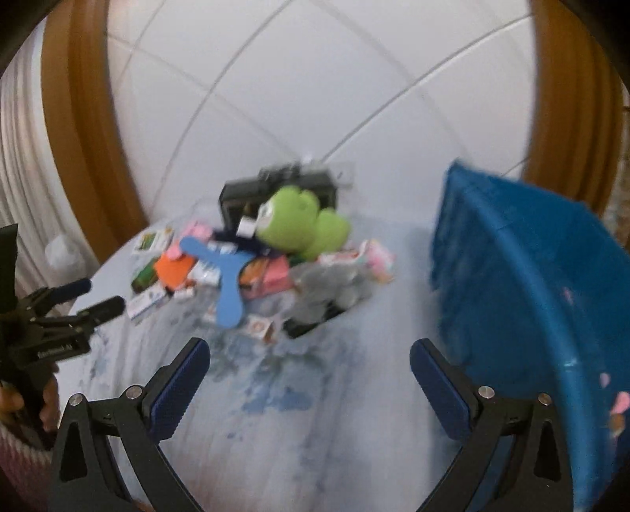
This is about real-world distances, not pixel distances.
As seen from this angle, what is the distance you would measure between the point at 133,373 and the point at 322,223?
528 mm

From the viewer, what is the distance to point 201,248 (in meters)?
0.515

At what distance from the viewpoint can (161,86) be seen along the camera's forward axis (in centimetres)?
52.5

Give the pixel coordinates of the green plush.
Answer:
(303,225)

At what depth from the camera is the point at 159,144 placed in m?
0.677

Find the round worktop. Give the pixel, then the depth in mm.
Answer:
[307, 414], 341 mm

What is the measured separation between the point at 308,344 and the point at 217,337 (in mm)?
186

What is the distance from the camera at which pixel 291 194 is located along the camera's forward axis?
47.1cm

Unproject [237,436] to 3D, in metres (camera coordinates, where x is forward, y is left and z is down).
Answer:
(0.310, 0.116, 0.268)

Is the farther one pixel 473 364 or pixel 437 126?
pixel 437 126

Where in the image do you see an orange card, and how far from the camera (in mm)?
[173,272], 519 mm

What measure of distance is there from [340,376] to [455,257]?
27.2 cm

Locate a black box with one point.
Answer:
(273,186)

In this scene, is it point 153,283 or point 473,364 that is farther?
point 153,283

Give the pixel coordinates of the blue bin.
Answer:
(551,315)

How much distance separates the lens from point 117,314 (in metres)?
0.169

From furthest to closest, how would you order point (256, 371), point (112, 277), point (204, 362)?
point (112, 277)
point (256, 371)
point (204, 362)

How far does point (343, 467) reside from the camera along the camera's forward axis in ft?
0.884

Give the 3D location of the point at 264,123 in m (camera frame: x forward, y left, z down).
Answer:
(0.624, 0.138, -0.435)

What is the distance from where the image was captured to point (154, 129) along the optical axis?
0.636m

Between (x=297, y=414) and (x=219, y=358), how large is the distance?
0.184m

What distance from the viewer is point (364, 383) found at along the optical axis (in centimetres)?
37.5
